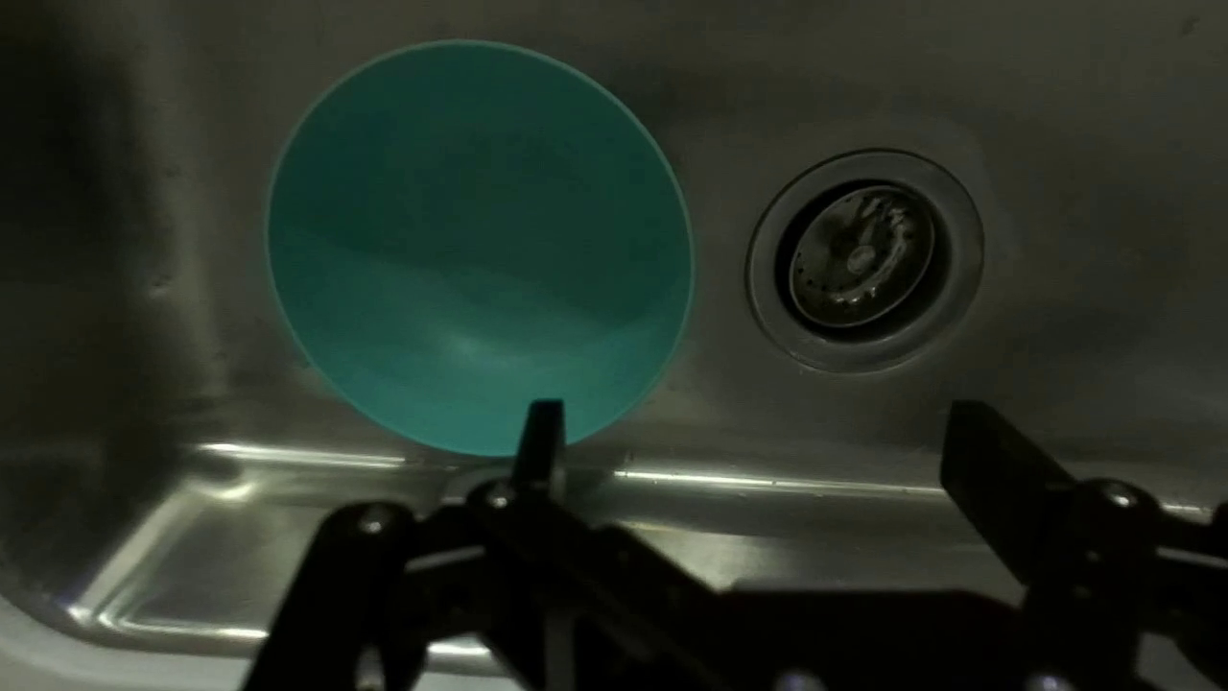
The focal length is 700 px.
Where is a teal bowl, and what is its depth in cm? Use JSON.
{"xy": [484, 265], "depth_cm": 34.9}
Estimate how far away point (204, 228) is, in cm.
34.5
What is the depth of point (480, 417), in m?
0.335
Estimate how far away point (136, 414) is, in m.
0.345
